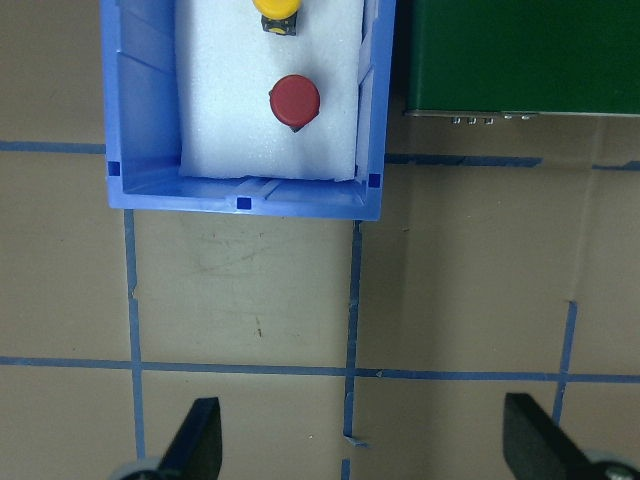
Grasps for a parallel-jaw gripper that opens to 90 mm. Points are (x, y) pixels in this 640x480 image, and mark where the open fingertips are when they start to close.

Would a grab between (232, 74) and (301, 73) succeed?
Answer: No

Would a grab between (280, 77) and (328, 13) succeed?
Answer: No

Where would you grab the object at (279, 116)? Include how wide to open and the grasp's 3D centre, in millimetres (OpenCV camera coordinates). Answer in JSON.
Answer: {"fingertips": [[266, 124], [327, 81]], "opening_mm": 60, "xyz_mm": [-22, -114, 380]}

